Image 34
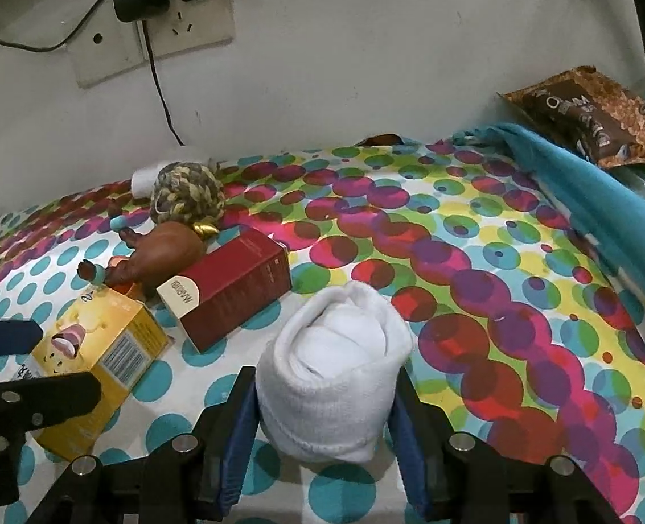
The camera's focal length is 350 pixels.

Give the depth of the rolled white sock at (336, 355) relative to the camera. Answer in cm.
approximately 9.0cm
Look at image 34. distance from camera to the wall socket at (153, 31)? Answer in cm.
approximately 22.8cm
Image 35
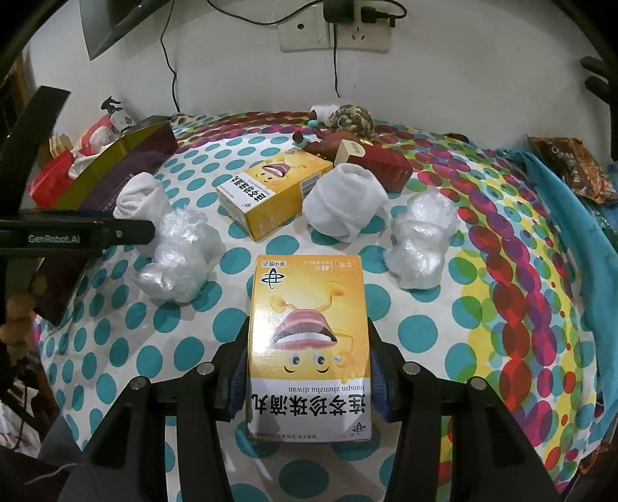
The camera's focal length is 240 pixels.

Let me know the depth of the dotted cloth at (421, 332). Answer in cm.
approximately 12.2cm
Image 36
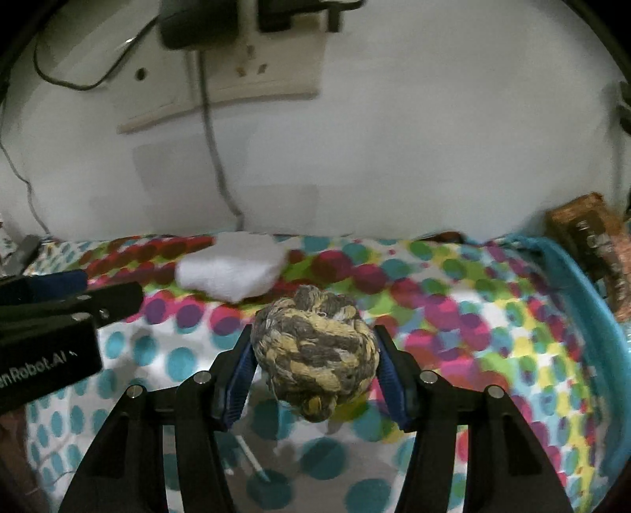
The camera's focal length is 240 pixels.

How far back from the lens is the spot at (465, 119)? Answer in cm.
approximately 12.3cm
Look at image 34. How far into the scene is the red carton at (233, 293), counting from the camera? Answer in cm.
approximately 15.6cm
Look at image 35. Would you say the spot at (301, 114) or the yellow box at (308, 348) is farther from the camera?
the spot at (301, 114)
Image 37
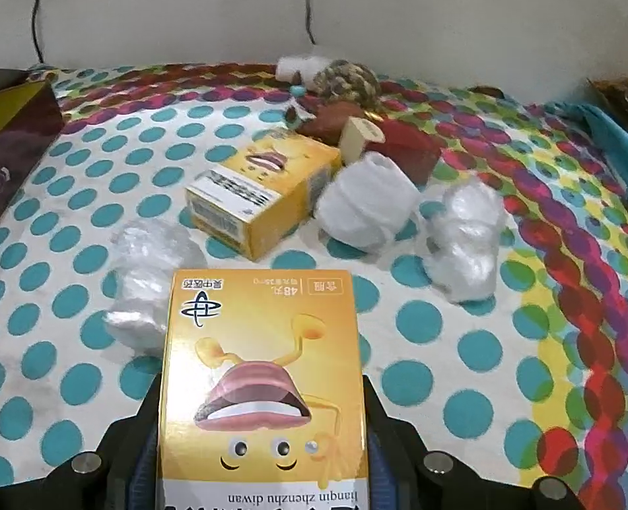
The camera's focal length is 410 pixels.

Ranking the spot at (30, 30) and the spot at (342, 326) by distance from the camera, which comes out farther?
the spot at (30, 30)
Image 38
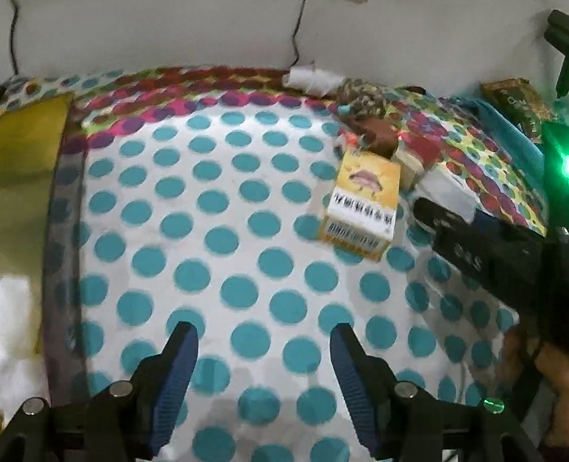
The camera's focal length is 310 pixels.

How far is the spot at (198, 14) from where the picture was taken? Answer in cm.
approximately 29.4cm
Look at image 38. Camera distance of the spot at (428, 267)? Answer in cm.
approximately 23.0cm
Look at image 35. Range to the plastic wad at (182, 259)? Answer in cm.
approximately 13.4cm
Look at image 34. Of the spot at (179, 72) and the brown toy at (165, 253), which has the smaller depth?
the brown toy at (165, 253)
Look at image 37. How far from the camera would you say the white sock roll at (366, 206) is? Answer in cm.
approximately 19.8cm
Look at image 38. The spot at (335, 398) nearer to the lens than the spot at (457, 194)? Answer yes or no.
yes
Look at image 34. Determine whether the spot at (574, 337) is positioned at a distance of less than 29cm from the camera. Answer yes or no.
yes
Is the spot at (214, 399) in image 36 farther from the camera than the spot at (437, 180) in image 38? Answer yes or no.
no
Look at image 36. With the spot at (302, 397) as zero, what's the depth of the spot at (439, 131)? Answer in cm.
approximately 5.7cm
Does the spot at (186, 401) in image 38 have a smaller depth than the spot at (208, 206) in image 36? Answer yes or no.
yes
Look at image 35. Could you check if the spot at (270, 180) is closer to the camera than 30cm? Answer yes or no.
yes
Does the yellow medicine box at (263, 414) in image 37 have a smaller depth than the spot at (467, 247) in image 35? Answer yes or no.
yes
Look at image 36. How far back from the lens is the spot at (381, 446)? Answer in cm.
approximately 9.6cm
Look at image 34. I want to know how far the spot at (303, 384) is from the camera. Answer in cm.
approximately 8.1cm
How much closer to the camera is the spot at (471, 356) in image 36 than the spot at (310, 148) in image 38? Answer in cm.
15.9cm
